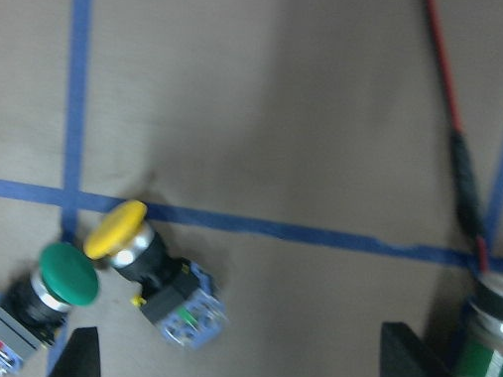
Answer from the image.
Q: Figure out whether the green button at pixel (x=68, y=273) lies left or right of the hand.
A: Left.
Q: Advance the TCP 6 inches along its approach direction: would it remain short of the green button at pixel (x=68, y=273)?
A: No.
